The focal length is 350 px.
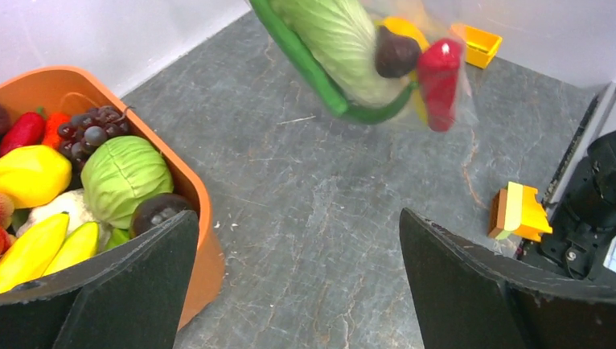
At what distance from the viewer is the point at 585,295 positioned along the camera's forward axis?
0.062 meters

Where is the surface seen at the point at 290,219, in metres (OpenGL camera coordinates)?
(-0.026, -0.066, -0.506)

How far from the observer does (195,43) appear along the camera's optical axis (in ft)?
2.460

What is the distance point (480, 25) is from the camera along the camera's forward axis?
0.716 metres

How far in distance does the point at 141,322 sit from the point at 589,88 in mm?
807

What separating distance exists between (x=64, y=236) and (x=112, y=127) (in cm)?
12.5

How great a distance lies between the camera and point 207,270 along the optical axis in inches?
14.53

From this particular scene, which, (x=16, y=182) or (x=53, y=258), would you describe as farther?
(x=16, y=182)

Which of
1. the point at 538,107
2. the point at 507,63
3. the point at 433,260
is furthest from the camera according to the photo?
the point at 507,63

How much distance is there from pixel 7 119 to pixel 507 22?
2.753 ft

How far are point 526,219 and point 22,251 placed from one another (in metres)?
0.560

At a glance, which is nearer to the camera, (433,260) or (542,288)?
(542,288)

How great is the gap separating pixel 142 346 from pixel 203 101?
0.604 m

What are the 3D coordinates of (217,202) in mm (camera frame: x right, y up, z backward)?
(-138, -42, -526)

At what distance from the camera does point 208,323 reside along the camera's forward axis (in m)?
0.430

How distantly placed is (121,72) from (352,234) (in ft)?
1.772

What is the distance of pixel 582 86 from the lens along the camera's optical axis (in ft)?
2.122

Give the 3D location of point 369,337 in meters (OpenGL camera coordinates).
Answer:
(0.073, -0.195, -0.416)

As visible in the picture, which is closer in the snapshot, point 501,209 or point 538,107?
point 501,209

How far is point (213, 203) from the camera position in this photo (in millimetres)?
526

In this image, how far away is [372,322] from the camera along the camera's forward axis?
0.425 metres

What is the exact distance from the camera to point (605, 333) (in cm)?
5.1

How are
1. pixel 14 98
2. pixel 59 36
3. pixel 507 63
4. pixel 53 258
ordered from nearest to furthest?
1. pixel 53 258
2. pixel 14 98
3. pixel 59 36
4. pixel 507 63
